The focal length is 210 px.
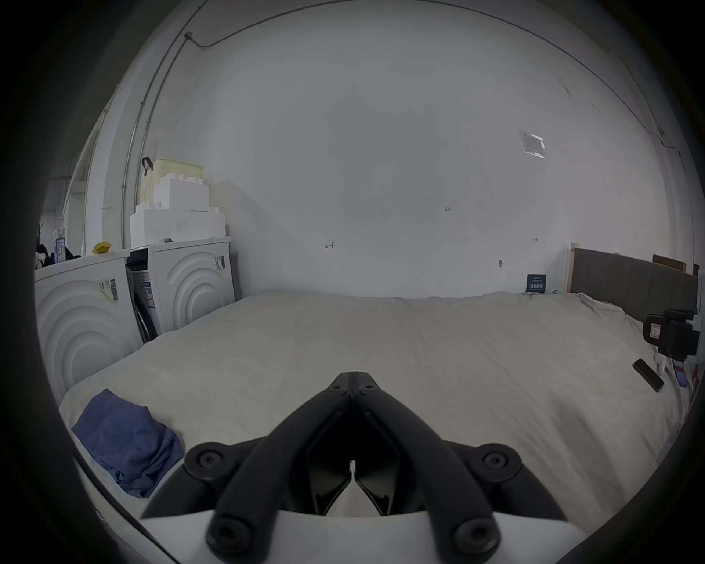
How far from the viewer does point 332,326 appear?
2.289 feet

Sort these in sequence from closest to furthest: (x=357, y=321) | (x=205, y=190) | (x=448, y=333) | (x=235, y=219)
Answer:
(x=448, y=333)
(x=357, y=321)
(x=205, y=190)
(x=235, y=219)

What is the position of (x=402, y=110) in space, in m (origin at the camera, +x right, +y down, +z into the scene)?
(0.285, -0.986, 0.905)

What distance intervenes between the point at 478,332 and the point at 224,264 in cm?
126.8

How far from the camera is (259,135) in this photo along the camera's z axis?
40.90 inches

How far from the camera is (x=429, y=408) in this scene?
1.044ft

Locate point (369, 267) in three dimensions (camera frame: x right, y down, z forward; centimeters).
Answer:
(9.1, -8.3, 112.7)

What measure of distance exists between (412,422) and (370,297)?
1092 millimetres

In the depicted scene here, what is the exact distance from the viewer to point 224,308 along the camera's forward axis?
2.724ft

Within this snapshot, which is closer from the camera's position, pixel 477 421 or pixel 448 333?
pixel 477 421

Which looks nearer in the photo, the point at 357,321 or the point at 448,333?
the point at 448,333

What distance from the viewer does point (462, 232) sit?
1.017 meters

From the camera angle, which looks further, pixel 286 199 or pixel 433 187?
pixel 286 199

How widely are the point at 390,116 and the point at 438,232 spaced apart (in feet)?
2.372

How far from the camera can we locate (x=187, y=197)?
2.557 feet

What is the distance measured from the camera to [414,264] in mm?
1088

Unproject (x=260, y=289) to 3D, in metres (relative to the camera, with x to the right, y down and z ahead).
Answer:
(-0.591, 0.041, 1.250)

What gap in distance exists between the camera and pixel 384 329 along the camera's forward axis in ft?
2.192

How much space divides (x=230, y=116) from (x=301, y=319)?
1542 mm

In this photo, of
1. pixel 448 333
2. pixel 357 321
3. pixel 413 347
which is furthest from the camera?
pixel 357 321

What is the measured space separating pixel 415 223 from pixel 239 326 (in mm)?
950

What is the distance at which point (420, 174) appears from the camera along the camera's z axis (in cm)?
98.2

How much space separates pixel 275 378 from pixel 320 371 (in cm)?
10.3
